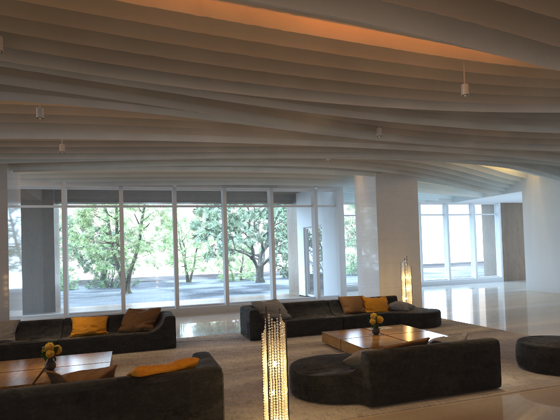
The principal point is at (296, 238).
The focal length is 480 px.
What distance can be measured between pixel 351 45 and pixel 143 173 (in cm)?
822

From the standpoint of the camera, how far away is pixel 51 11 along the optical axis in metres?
4.32

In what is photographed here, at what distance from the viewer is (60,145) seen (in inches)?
330

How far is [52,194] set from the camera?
40.9ft

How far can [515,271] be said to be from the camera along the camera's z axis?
2174 centimetres

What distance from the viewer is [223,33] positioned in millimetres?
4874

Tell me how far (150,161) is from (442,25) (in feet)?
23.2

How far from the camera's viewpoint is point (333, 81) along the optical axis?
19.5ft

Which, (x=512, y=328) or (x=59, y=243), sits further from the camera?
(x=59, y=243)

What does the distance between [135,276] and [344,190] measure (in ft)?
22.9

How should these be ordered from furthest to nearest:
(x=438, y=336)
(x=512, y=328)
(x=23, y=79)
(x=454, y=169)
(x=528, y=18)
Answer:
(x=454, y=169) → (x=512, y=328) → (x=438, y=336) → (x=23, y=79) → (x=528, y=18)

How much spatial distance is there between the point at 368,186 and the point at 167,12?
8870mm

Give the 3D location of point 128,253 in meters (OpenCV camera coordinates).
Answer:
(-4.52, 0.41, 13.00)

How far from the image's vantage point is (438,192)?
1723 cm

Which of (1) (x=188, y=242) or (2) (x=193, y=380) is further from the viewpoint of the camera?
(1) (x=188, y=242)

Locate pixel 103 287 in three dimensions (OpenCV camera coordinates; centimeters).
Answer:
(-509, 132, 1277)

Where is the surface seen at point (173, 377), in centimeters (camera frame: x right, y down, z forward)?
(-110, 125, 434)

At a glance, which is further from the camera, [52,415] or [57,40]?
[57,40]

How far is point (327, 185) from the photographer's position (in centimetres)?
1406

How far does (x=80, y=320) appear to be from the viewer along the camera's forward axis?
333 inches

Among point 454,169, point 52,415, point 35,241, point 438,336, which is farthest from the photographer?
point 454,169

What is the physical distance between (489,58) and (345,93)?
1.84 meters

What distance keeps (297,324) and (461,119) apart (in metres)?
4.64
